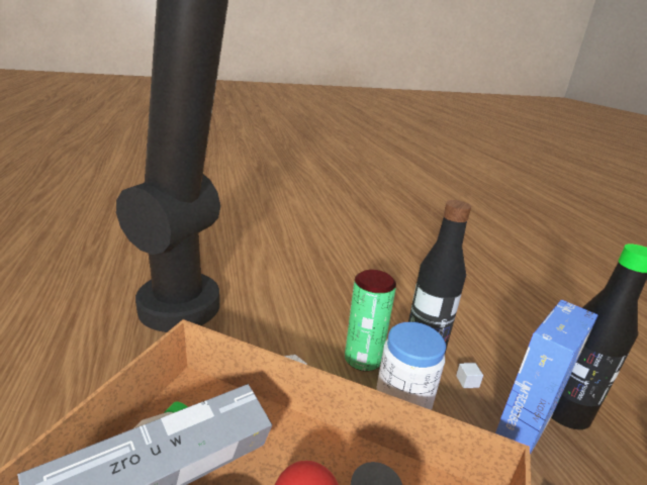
Given the spot at x=183, y=301 and the bottle at x=443, y=274, return the one farther from the camera.
Answer: The spot at x=183, y=301 is further.
Checking: how far is the jar at x=411, y=364 from my camera right now?
Answer: About 455 millimeters.
How far is the box at x=545, y=373 from me, looking through this camera?
Answer: It's roughly 412 millimeters from the lens.
The block at x=469, y=375 and the spot at x=358, y=397: which is further from the camera?
Answer: The block at x=469, y=375 is the farther one.
What is the depth value of the spot at x=620, y=386?
Answer: Somewhere near 583 millimeters.
Is the spot at x=283, y=406 nearer to the point the photo was taken from than the spot at x=347, y=165? Return a boolean.
Answer: true
